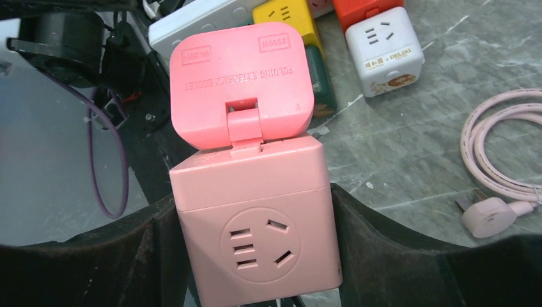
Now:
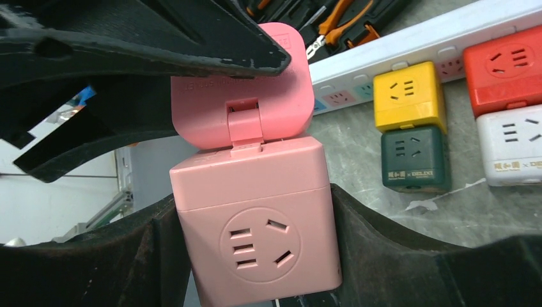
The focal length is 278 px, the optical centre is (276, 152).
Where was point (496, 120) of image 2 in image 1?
[360, 28]
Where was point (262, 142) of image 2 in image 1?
moved
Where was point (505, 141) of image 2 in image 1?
[369, 43]
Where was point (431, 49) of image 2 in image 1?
out of view
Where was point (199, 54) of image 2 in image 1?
moved
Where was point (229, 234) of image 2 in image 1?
moved
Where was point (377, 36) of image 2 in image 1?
out of view
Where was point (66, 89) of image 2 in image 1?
out of view
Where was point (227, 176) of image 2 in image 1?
moved
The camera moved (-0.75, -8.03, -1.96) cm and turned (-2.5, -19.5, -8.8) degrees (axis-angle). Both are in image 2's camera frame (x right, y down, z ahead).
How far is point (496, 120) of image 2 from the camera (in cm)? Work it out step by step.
Match in image 1: (360, 28)
Lens distortion: small
With the camera's turn undone = (360, 28) rotated by (2.5, 19.5, 8.8) degrees = (509, 12)
Parallax in y = 12 - 120 = -108 px
Pixels from centre = 12 - 152 = -140 px
Depth = (focal length × move down - pixels from centre × move ahead) / parallax = (278 × (-8.03) - (-140) × (-1.96)) / (-108) = (-2232.34 - 274.4) / (-108) = -2506.74 / (-108) = 23.2 cm
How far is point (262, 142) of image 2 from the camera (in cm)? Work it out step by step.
Match in image 1: it moved, so can't triangulate
Estimated depth ≈ 12.3 cm
